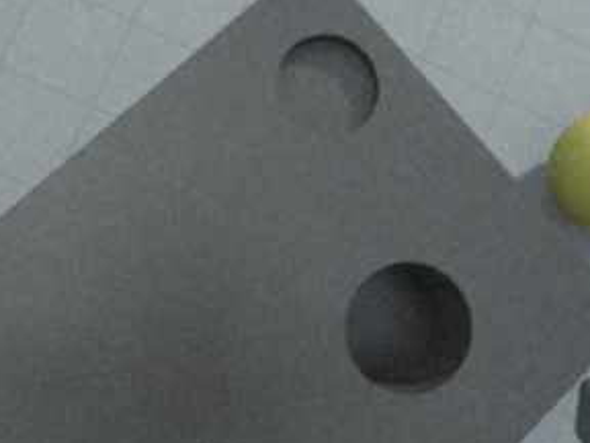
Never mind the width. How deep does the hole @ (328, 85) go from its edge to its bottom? approx. 5 mm
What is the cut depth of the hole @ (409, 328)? approx. 30 mm
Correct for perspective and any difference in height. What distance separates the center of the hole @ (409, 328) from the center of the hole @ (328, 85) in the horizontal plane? approx. 63 mm
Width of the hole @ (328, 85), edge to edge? approx. 26 mm
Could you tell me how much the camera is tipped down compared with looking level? approx. 80°
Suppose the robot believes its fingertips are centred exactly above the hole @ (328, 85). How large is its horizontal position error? approx. 72 mm
